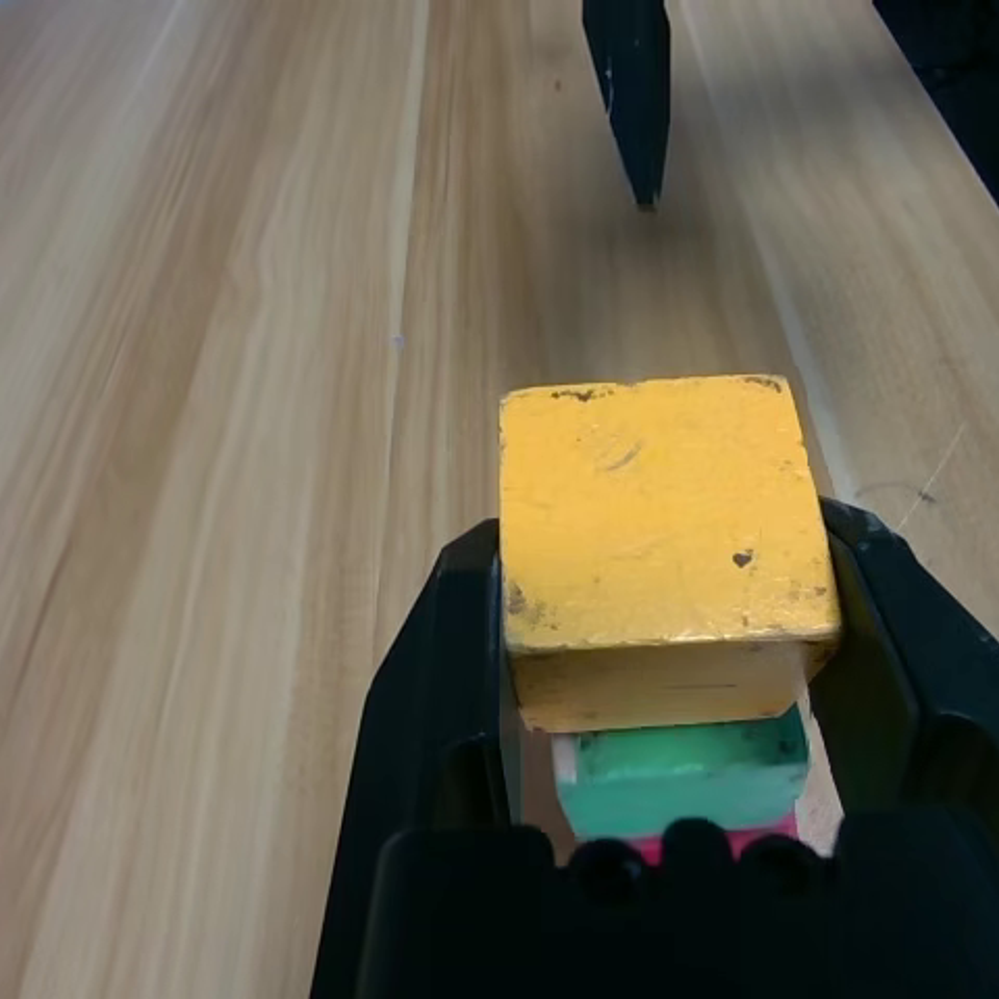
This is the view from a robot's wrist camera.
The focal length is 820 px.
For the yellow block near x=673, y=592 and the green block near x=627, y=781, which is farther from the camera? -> green block
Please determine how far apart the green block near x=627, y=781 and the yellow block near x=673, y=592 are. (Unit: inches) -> 1.6
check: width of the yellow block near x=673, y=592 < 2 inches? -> yes
